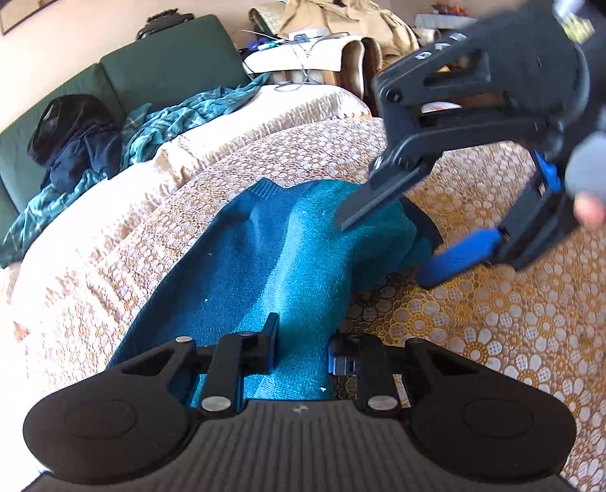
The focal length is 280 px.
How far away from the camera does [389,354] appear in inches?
3.65

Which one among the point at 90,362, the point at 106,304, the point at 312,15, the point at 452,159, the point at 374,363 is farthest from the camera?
the point at 312,15

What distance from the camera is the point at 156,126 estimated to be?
2.682ft

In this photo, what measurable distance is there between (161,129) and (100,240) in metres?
0.462

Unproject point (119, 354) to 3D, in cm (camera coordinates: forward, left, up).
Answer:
(17.5, 13.8, -7.9)

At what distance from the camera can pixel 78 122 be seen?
0.712 meters

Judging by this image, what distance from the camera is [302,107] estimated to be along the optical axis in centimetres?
79.3

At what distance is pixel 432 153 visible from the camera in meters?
0.095

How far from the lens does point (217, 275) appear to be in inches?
9.20

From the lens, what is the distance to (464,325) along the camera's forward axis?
0.166 metres

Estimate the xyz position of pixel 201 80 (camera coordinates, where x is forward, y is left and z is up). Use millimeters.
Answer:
(1058, 444, 772)

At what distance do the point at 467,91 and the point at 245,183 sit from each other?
32.3cm

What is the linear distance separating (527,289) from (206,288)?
26.0 centimetres

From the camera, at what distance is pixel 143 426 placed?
0.046m

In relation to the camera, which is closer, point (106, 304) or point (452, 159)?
point (106, 304)

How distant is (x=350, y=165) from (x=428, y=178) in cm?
10.0

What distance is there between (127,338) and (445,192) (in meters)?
0.327

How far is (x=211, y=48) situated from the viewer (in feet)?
3.385

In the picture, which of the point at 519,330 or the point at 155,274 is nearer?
the point at 519,330

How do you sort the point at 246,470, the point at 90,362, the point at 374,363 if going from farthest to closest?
1. the point at 90,362
2. the point at 374,363
3. the point at 246,470

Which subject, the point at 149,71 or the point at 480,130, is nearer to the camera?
the point at 480,130

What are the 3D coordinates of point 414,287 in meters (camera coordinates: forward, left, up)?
(0.199, -0.085, -0.027)

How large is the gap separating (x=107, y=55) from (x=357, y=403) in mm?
1428
